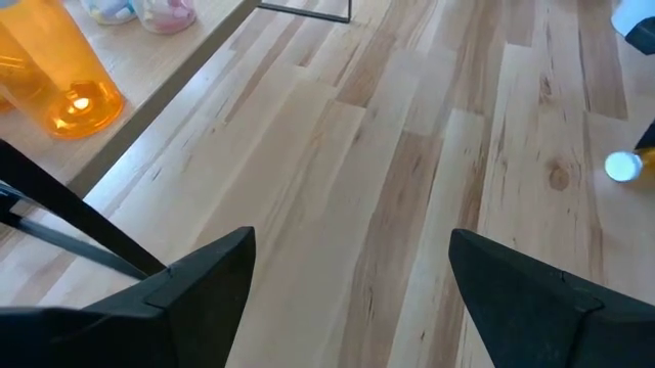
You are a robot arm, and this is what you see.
**Question:** The white cap at (624, 164) left of the gripper?
**Answer:** No

**Question:** What's the remaining forward stroke to the white cap at (624, 164)? Tell me briefly.
**Answer:** Something like 19.7 centimeters.

